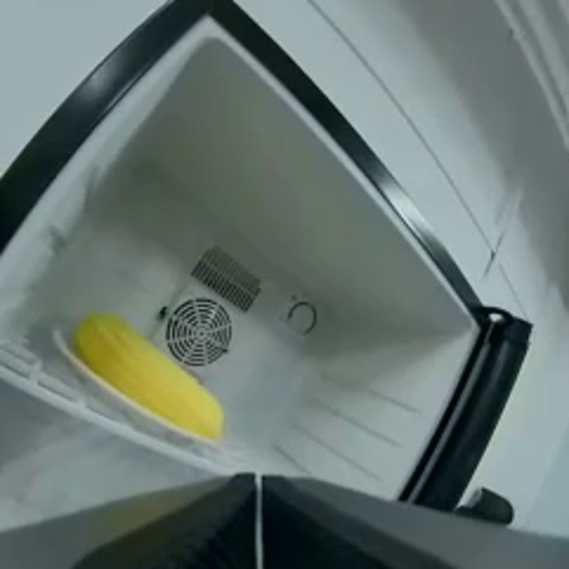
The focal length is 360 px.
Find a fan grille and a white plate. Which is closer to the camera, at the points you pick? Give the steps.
Fan grille: pixel (199, 329), depth ≈ 40.4 cm
White plate: pixel (109, 393), depth ≈ 22.4 cm
Depths: 22.4 < 40.4
Closer to the camera: white plate
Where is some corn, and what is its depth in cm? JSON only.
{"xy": [109, 345], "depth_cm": 27.6}
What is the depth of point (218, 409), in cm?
26.8
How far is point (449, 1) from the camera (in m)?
1.276
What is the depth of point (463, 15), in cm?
131.1
